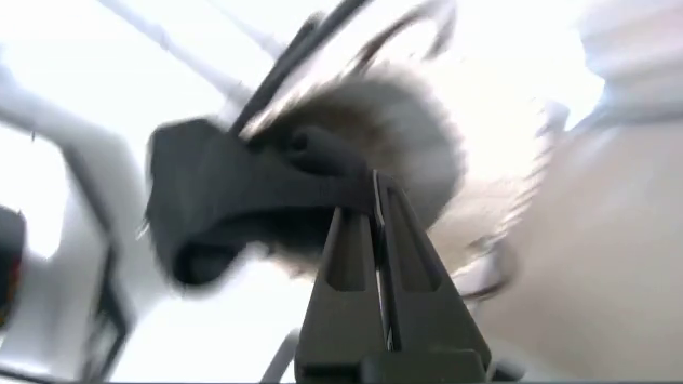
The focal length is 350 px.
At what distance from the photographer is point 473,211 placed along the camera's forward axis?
2.035 ft

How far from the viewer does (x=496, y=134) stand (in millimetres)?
634

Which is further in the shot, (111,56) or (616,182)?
(616,182)

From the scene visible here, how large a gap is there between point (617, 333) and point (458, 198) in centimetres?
58.9

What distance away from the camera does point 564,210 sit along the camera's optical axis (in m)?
1.086

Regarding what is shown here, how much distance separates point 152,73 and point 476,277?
105.6 centimetres

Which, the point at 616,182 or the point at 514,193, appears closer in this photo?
the point at 514,193

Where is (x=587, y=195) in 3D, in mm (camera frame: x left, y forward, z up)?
(-745, 1059, -10)

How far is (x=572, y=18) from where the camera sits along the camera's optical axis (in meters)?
1.057

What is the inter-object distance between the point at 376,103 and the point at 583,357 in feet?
2.715

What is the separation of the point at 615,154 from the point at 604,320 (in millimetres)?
498

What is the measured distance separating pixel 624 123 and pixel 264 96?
1.089m

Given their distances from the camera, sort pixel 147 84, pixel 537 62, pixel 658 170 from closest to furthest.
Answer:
pixel 147 84 → pixel 658 170 → pixel 537 62

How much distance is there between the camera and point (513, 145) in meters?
0.626

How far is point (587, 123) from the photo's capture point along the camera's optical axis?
3.836 feet

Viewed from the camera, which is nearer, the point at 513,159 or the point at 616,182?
the point at 513,159

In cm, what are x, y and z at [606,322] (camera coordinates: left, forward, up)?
(-67.1, 88.1, -33.1)

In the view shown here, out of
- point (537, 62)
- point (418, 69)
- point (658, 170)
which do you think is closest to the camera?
point (418, 69)

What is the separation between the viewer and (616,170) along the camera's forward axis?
3.376 feet

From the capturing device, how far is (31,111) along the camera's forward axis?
0.642 metres

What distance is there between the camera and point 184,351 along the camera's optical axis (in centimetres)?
74.5

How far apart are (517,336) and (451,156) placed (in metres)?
0.649

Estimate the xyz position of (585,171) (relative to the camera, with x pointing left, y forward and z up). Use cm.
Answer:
(-76.4, 109.5, 6.4)
